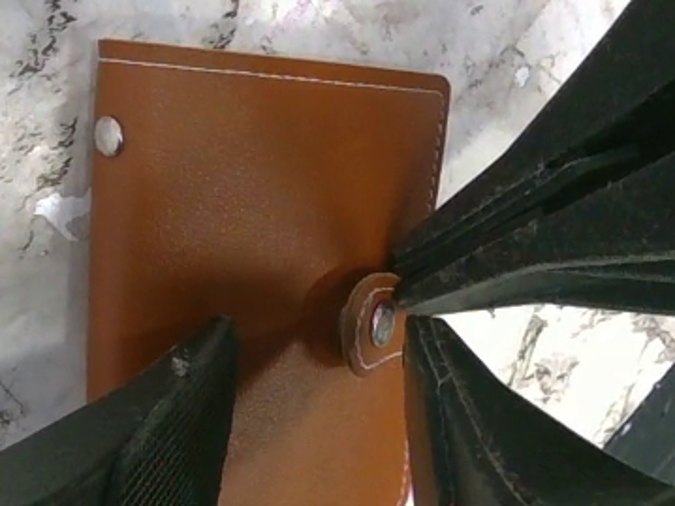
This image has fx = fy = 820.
| the spot at pixel (388, 204) observed depth (mm) | 171 |
| the spot at pixel (55, 232) depth (mm) | 140 |
| spatial distance the spot at pixel (55, 232) to the spot at pixel (388, 204) (mm) | 67 |
